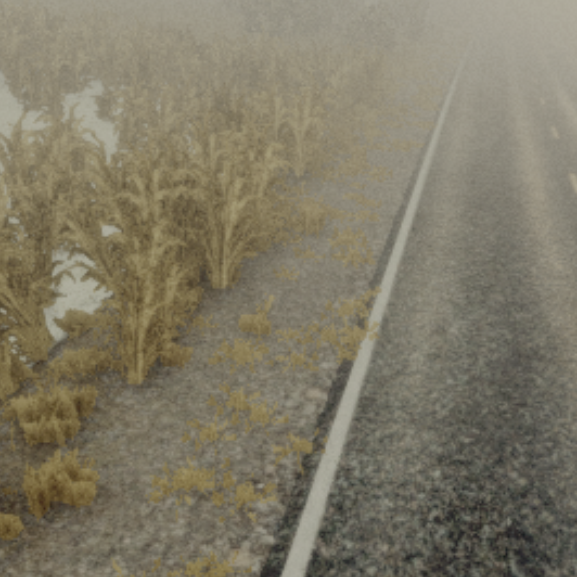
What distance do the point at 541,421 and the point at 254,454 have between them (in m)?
2.99

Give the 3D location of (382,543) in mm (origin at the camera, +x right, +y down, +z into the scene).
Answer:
(816, 2067, 5803)

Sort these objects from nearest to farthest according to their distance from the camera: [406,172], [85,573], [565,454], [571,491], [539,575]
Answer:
[539,575] → [85,573] → [571,491] → [565,454] → [406,172]

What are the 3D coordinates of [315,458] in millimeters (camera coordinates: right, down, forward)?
(318, 1600, 6831)

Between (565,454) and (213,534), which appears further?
(565,454)

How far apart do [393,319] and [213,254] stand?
2.62 m

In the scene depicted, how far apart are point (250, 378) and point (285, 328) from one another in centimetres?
121

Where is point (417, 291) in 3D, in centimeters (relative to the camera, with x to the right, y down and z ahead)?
(192, 4, 998)

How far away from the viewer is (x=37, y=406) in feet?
23.8

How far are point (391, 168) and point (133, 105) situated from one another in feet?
20.1

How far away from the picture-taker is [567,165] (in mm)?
16907

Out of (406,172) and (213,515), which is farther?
(406,172)

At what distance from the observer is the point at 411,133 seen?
64.2ft

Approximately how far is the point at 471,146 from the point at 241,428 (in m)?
13.0

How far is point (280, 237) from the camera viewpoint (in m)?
11.7

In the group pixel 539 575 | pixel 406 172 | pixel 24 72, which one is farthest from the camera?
pixel 24 72

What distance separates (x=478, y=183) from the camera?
1497 cm

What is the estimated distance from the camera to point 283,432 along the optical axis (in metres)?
7.33

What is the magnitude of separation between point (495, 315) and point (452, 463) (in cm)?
326

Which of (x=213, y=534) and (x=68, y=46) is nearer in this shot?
(x=213, y=534)

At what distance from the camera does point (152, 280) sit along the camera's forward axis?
810cm

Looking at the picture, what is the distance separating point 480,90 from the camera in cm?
2663
